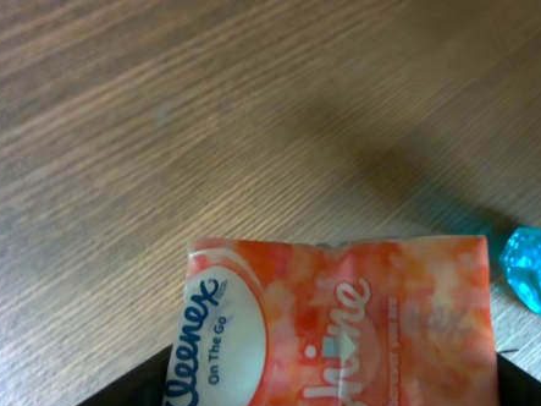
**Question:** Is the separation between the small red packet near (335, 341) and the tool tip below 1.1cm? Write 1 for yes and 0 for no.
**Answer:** 0

